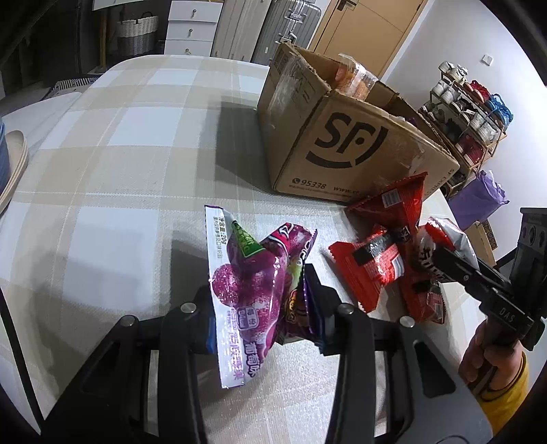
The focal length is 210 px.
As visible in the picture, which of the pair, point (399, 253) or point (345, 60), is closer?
point (399, 253)

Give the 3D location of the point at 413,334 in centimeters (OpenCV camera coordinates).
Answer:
(5.4, 4.5, 5.5)

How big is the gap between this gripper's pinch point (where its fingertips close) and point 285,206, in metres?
0.078

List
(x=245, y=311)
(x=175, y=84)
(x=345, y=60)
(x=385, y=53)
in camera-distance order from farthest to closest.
(x=385, y=53), (x=175, y=84), (x=345, y=60), (x=245, y=311)

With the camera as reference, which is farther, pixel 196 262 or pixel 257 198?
pixel 257 198

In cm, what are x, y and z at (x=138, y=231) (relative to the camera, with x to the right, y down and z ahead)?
(-9.8, 1.2, 14.0)

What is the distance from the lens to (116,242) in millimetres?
129

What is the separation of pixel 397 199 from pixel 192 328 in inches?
7.41

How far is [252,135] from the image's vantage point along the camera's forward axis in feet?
0.781

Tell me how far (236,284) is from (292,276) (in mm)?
31

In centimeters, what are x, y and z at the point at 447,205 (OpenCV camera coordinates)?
(38.7, -2.0, 33.5)

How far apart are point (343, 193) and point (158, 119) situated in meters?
0.226

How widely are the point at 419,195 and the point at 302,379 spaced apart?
0.184 m

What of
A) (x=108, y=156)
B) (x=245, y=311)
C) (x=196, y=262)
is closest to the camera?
(x=245, y=311)

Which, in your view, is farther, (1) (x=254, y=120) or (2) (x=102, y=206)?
(1) (x=254, y=120)

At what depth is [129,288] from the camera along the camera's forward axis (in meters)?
0.117

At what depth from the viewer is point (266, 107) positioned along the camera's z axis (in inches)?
8.71

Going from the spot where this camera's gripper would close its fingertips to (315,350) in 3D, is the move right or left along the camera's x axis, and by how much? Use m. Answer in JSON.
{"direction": "right", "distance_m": 0.035}

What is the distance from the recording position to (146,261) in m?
0.131

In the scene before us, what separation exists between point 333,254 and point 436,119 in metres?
1.832

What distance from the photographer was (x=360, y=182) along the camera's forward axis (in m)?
0.186

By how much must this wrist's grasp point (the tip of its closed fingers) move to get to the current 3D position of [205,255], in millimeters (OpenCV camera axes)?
(-45, -5, 18)

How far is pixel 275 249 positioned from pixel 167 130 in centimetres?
18.5

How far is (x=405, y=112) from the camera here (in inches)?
9.25

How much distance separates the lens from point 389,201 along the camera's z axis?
175 mm

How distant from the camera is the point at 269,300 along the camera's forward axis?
0.094 m

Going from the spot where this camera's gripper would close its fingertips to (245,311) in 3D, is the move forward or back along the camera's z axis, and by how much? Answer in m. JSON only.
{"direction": "back", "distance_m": 0.038}
